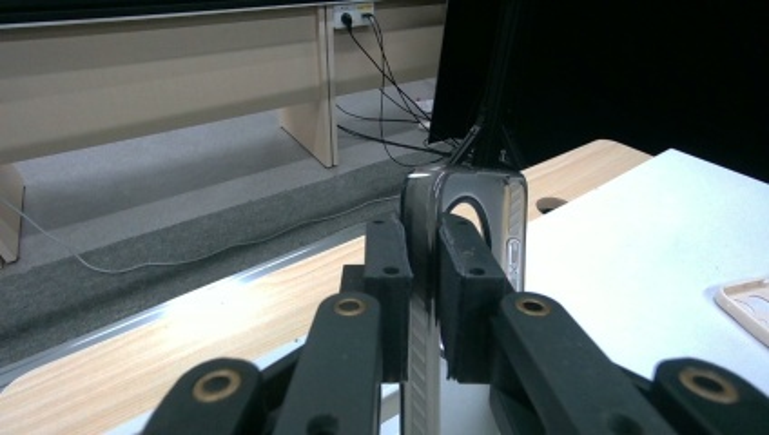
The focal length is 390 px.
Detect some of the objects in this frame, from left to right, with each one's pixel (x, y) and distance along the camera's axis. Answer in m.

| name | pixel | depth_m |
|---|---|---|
| black monitor | [650, 77] | 1.006 |
| beige phone case | [746, 301] | 0.341 |

